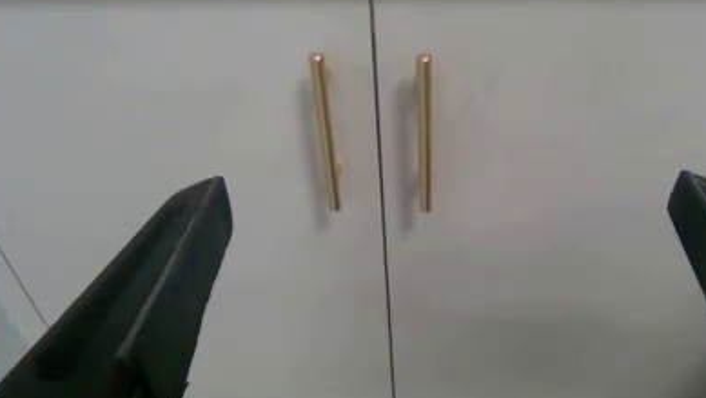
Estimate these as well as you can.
- What's the range from the camera to the cabinet doors at 559,160?
(A) 84.1 cm
(B) 30.4 cm
(C) 50.5 cm
- C
- Along the optical axis, what's the offset from the surface at 260,120 to the surface at 690,331?
(A) 37.8 cm
(B) 14.4 cm
(C) 23.4 cm
- B
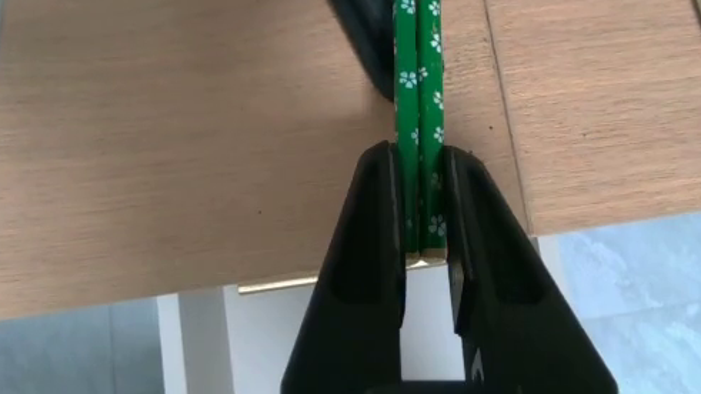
- What's the range from the camera to the surface at 681,300?
(A) 91.0 cm
(B) 140.9 cm
- A
